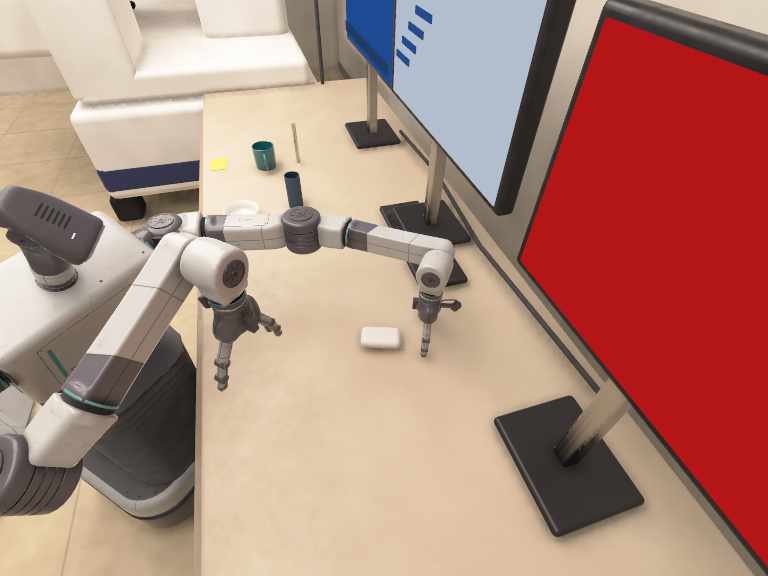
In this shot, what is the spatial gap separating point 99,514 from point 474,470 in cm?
142.9

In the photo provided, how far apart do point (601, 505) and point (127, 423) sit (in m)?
1.12

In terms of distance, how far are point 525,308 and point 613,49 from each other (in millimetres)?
788

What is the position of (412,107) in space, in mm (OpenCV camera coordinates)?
(95, -602, 1344)

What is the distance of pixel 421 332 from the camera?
1.15 meters

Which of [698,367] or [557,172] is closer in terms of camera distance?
[698,367]

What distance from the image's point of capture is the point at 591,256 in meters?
0.65

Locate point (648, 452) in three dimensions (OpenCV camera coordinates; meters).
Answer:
(0.604, 0.375, 0.920)

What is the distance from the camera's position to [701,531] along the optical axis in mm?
810

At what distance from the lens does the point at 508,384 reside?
40.77 inches

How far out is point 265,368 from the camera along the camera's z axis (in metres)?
1.05

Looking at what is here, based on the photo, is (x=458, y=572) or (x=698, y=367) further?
(x=458, y=572)

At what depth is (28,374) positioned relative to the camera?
790 millimetres

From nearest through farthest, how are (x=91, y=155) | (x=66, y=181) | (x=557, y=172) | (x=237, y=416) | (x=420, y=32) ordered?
1. (x=557, y=172)
2. (x=237, y=416)
3. (x=420, y=32)
4. (x=91, y=155)
5. (x=66, y=181)

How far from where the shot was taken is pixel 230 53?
2409mm

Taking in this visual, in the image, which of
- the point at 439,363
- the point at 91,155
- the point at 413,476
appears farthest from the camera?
the point at 91,155

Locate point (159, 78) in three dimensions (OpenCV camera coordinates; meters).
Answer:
(-1.229, -1.147, 2.207)

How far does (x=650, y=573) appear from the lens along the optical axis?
2.490ft

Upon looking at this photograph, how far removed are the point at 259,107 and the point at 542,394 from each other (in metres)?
2.04

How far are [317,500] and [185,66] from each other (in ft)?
7.82

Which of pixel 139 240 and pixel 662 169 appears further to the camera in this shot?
pixel 139 240

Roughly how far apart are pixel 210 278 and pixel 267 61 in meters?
2.21

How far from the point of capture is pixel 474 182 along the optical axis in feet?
3.41
